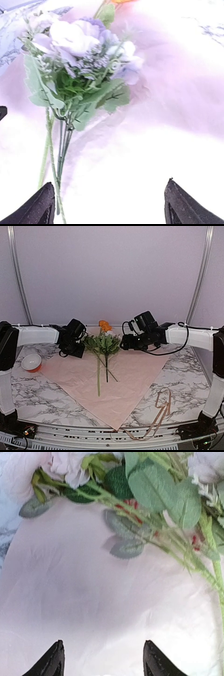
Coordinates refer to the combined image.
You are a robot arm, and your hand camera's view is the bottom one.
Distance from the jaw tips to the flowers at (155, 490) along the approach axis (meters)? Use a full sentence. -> Along where the gripper points, the separation between its tips and the flowers at (155, 490) is 0.06 m.
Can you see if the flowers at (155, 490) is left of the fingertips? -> Nope
